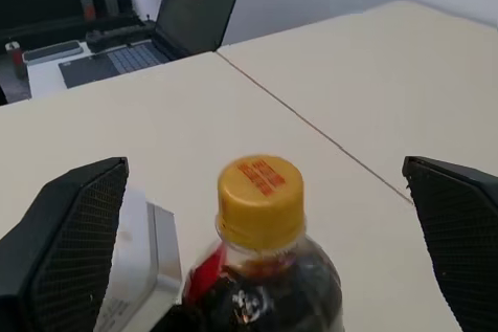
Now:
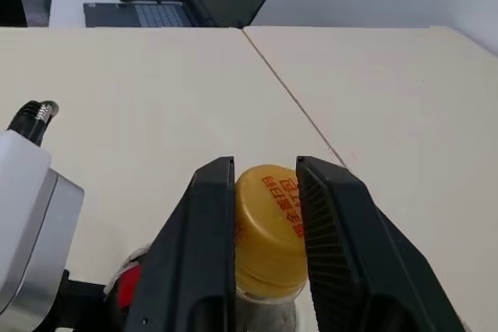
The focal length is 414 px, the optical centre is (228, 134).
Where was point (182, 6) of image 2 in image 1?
[152, 43]
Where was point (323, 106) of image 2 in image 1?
[312, 103]
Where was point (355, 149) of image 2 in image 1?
[352, 135]
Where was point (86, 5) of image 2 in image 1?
[61, 65]
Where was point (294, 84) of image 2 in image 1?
[280, 90]
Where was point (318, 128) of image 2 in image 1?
[313, 125]
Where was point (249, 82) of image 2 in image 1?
[238, 99]
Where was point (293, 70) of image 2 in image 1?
[275, 78]
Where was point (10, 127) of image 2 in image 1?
moved
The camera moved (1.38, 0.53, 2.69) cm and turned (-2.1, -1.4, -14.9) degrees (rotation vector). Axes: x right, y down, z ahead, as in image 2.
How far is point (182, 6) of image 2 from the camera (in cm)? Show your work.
In image 1: (152, 43)
Lens distortion: small
With the camera's turn undone = (152, 43) rotated by (2.1, 1.4, 14.9) degrees = (190, 12)
Disparity in x = 190 - 182 = 8 px, too small to triangulate
Depth by eye ≈ 95.5 cm
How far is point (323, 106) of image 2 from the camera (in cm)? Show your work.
In image 1: (312, 103)
Lens distortion: small
With the camera's turn undone = (312, 103) rotated by (2.1, 1.4, 14.9) degrees = (330, 112)
Disparity in x = 330 - 323 = 7 px, too small to triangulate
Depth by eye ≈ 45.7 cm
